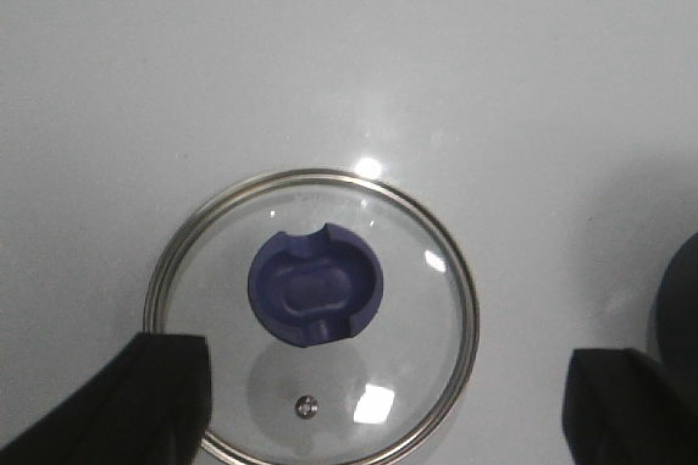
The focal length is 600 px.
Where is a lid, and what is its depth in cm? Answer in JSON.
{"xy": [326, 288], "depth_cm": 27.9}
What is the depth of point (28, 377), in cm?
29.8
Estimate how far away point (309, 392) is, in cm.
30.9
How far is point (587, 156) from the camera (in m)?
0.374
